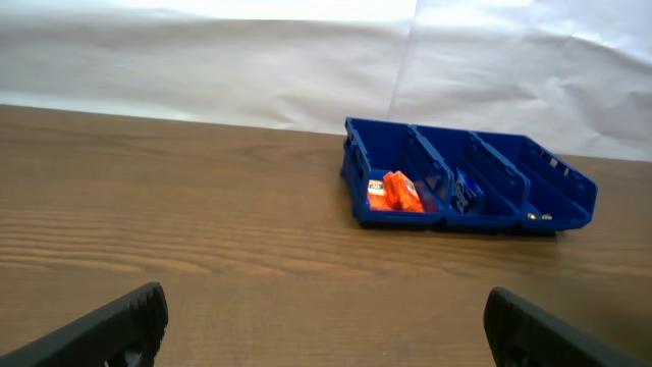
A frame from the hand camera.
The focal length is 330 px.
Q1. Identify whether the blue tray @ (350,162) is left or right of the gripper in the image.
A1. Right.

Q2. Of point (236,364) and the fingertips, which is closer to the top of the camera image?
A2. The fingertips.

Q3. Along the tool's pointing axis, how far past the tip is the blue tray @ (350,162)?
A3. 13.5 inches.

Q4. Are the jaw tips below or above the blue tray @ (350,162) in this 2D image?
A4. Below.

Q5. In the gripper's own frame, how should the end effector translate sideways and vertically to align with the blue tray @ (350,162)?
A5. 0.8 inches to the right and 3.9 inches down.

